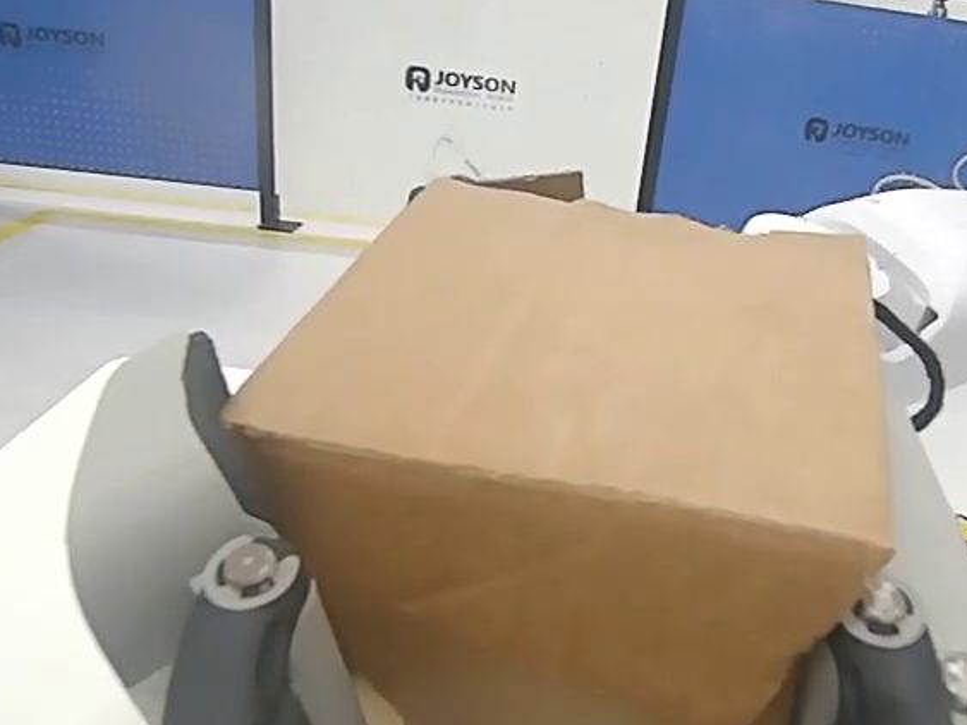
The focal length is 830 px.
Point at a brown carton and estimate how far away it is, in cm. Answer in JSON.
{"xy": [569, 461], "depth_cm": 8.9}
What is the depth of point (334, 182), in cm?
317.2
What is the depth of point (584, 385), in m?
0.097
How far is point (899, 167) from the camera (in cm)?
307.7
